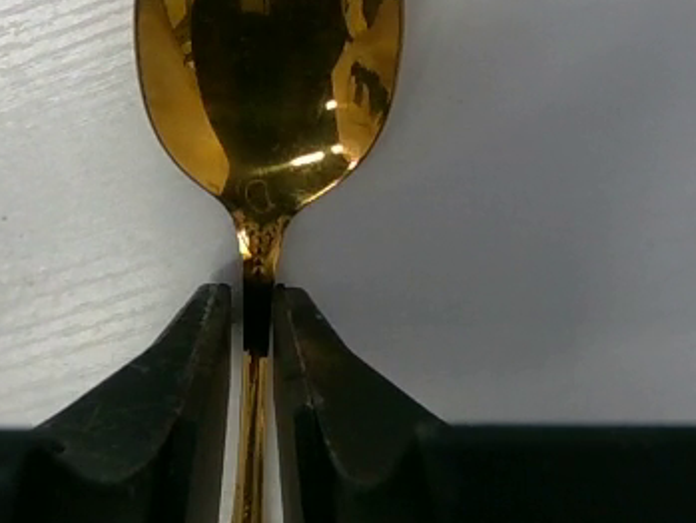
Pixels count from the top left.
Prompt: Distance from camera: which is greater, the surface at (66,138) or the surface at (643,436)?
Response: the surface at (66,138)

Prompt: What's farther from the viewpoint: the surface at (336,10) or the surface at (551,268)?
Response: the surface at (551,268)

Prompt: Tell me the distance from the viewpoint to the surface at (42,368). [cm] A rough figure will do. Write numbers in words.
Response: fifteen centimetres

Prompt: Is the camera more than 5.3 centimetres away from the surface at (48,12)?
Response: yes

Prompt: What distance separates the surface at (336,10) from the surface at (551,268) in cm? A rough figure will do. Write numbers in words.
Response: six centimetres

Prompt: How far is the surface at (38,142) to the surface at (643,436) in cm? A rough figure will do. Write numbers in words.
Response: thirteen centimetres

